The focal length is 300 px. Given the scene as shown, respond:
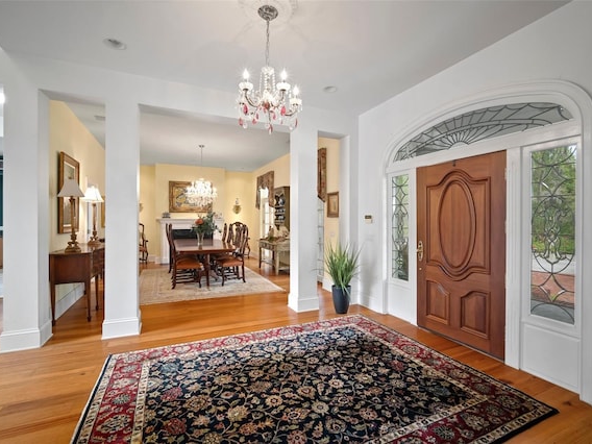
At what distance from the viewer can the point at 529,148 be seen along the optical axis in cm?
251

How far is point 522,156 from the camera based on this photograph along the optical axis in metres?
2.55

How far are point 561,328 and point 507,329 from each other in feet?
1.40

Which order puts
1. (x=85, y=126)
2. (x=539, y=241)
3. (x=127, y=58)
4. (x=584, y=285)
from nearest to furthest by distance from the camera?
(x=584, y=285)
(x=539, y=241)
(x=127, y=58)
(x=85, y=126)

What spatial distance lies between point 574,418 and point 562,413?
0.06 metres

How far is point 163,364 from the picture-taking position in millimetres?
2669

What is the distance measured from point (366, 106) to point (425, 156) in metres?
1.30

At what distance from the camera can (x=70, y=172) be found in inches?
173

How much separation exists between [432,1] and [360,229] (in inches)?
119

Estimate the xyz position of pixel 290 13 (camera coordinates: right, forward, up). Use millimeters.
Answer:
(-43, 2339, 1642)

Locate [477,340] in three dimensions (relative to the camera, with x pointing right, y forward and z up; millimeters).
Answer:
(1818, 2934, -1181)

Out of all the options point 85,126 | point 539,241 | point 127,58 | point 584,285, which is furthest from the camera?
point 85,126

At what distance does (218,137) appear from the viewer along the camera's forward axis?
6.22m

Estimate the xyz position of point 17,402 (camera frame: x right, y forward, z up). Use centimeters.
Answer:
(-198, 216, -128)

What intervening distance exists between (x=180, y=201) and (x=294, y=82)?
6684 millimetres

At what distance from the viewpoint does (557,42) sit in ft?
7.47

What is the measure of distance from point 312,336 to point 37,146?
347 cm

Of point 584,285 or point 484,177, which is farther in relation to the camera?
point 484,177

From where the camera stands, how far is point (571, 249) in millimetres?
2268

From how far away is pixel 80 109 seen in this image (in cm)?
460

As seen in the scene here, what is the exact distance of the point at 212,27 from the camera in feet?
8.39

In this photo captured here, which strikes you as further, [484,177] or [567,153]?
[484,177]

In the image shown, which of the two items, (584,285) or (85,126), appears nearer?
(584,285)
